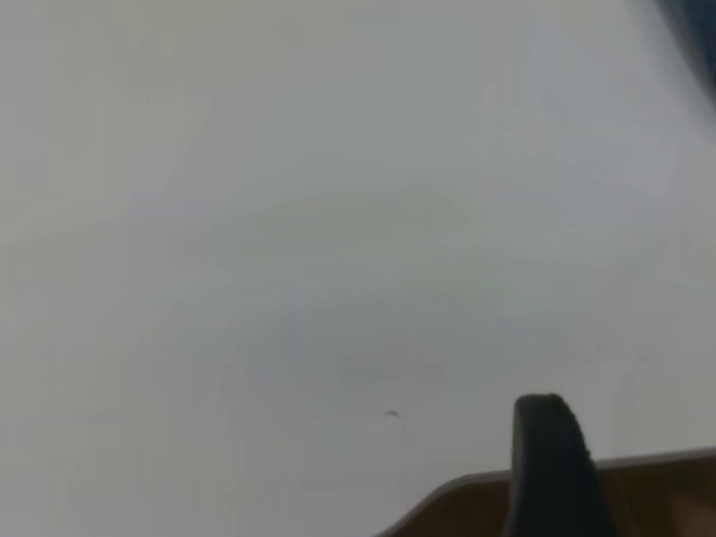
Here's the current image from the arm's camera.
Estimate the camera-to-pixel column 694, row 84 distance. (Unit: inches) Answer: 19.3 in
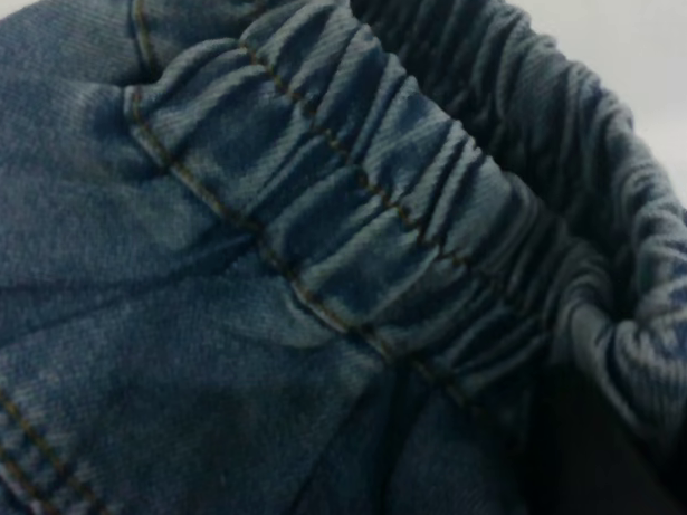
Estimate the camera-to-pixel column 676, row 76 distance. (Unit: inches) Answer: 9.8 in
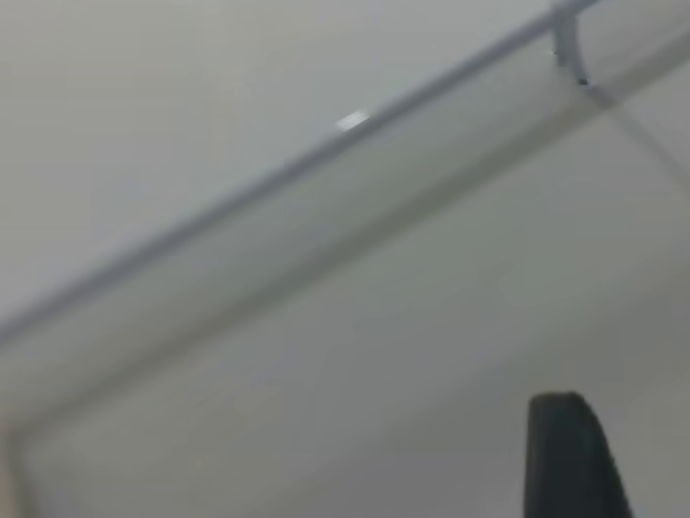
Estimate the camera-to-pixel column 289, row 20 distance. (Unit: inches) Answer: 17.7 in
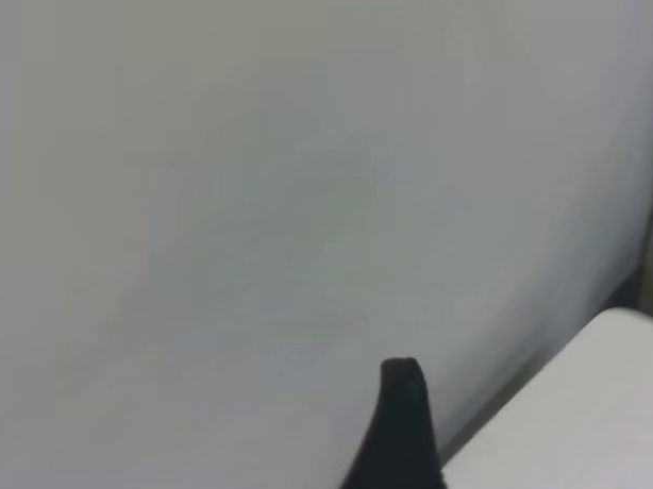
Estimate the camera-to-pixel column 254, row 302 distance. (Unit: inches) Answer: 14.2 in
